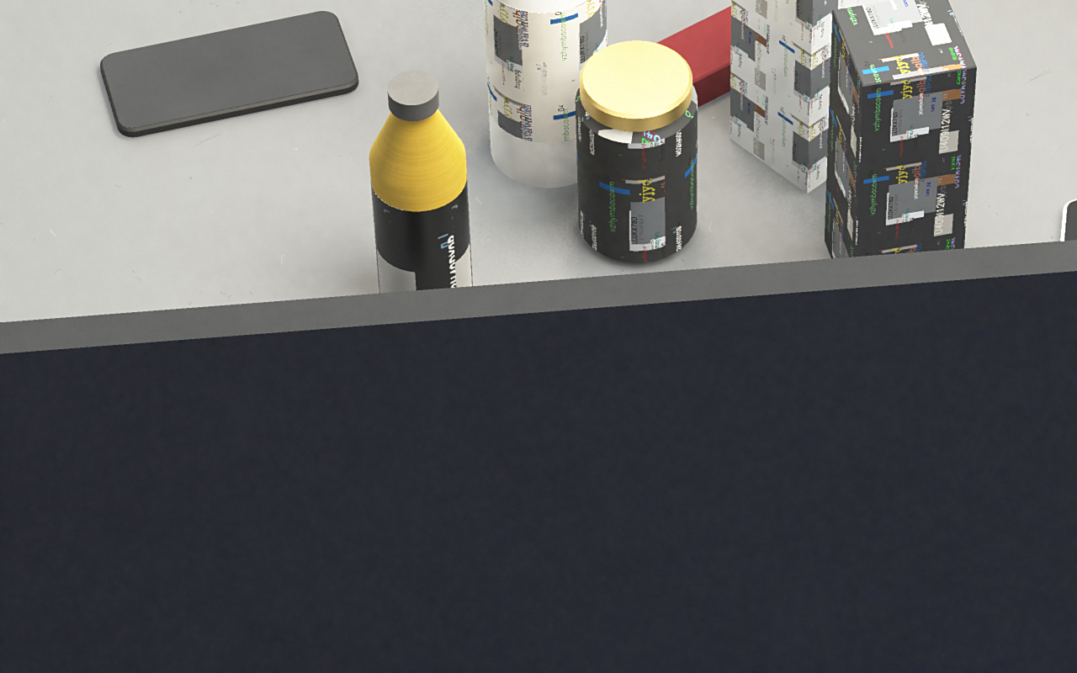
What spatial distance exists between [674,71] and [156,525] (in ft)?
2.07

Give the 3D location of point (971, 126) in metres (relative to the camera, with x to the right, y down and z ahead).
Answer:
(0.256, -0.124, 2.445)

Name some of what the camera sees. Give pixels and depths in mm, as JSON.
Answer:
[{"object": "box", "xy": [898, 129], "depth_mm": 2433}, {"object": "bottle", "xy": [419, 193], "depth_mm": 2450}]

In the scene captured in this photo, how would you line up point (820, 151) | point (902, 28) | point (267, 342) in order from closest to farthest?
point (267, 342), point (902, 28), point (820, 151)

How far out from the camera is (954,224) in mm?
2502

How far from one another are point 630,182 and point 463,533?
0.54 meters

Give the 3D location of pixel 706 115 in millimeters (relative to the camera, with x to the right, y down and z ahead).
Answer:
(108, -143, 2670)

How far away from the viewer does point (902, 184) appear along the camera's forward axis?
97.15 inches

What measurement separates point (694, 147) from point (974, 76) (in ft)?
0.66

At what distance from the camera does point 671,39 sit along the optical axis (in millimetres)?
2681

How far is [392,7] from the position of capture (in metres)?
2.75

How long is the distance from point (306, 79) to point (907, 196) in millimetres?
437

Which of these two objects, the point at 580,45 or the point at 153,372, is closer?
the point at 153,372

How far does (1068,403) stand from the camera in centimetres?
198.7

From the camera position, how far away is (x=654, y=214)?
8.345ft

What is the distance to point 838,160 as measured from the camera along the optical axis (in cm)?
250.4

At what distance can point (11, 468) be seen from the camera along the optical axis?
196.0 centimetres
